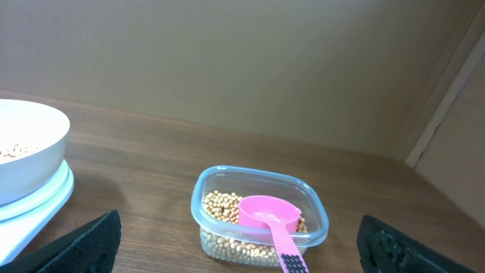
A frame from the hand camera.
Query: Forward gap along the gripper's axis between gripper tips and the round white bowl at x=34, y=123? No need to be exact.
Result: 0.23 metres
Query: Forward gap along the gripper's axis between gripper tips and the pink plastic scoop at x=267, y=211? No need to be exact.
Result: 0.18 metres
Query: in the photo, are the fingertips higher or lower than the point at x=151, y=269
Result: Higher
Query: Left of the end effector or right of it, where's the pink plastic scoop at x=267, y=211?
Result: Right
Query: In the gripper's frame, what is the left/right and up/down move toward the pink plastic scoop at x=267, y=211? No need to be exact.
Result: Right 0.03 metres, down 0.15 metres
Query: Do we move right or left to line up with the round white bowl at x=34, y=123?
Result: Left
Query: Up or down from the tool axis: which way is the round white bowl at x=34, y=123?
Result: Down
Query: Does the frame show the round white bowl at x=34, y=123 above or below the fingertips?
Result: Above
